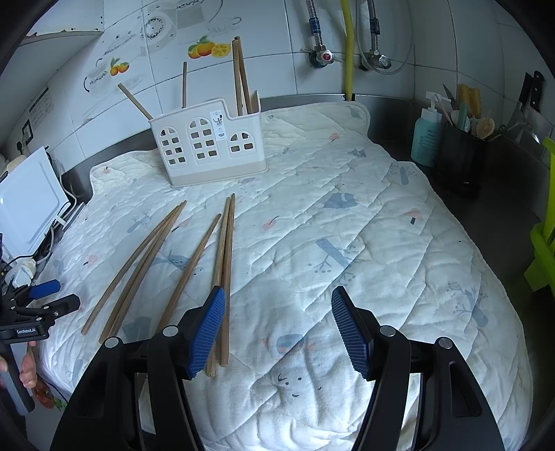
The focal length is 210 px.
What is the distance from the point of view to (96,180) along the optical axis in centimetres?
45.2

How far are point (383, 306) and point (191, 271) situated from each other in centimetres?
18.7

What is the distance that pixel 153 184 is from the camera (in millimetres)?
401

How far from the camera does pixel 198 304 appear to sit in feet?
0.597

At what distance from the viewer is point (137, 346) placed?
66 mm

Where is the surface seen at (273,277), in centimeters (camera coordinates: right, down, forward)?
(-0.3, 3.8, 19.5)

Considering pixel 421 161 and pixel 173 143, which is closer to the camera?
pixel 173 143

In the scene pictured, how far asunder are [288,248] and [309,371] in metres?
0.123

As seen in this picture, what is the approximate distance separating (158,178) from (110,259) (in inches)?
9.87

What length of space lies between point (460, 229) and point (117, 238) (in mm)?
504

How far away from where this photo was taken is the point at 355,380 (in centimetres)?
11.5

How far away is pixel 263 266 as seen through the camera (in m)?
0.205

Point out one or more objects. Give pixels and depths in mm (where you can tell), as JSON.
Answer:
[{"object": "teal bottle", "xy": [426, 138], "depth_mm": 313}, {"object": "white appliance", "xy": [27, 201]}, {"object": "white utensil holder", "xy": [207, 146], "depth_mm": 318}]

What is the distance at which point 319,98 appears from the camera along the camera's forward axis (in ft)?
1.319

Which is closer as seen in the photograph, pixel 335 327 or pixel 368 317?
pixel 368 317

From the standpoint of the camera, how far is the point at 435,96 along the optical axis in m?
0.256

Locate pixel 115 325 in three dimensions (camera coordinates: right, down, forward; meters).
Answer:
(-0.171, 0.095, 0.163)

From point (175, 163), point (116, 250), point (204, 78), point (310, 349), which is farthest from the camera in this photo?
point (204, 78)
